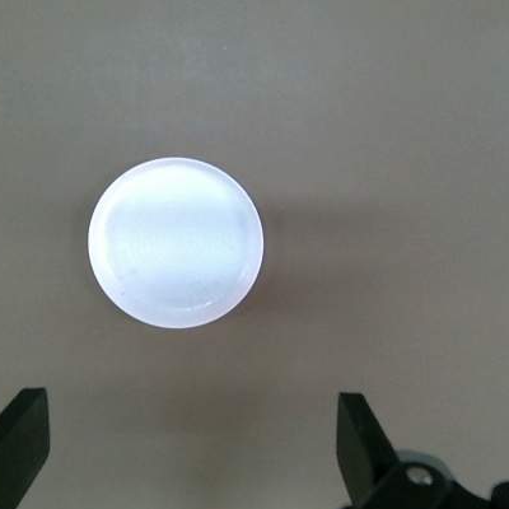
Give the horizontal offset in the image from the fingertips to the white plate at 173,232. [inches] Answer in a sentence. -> The left/right gap between the gripper fingers and the white plate at 173,232 measures 1.8in to the left.
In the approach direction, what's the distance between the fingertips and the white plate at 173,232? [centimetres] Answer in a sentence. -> Depth-wise, along the approach, the white plate at 173,232 lies in front of the fingers by 37.9cm.
